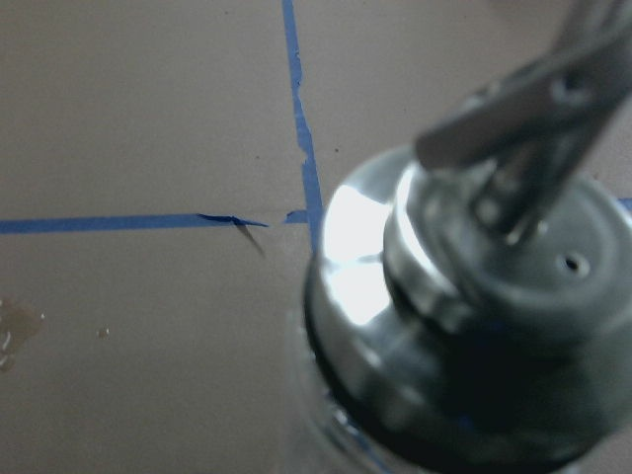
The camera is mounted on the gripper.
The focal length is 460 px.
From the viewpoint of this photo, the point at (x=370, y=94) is 35.9 centimeters away.
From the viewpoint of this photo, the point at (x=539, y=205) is 15.1 centimeters away.
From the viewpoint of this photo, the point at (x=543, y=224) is 16.2 centimeters away.
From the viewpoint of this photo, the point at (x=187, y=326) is 23.0 centimeters away.
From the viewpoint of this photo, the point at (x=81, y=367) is 21.3 centimeters away.
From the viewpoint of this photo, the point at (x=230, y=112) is 33.1 centimeters away.
